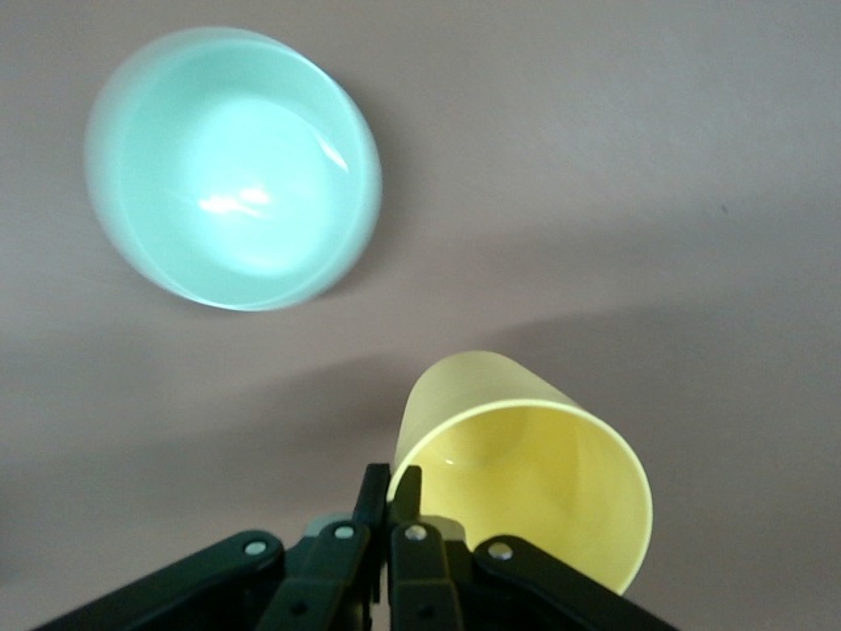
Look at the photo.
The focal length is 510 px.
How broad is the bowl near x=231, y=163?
15.2 cm
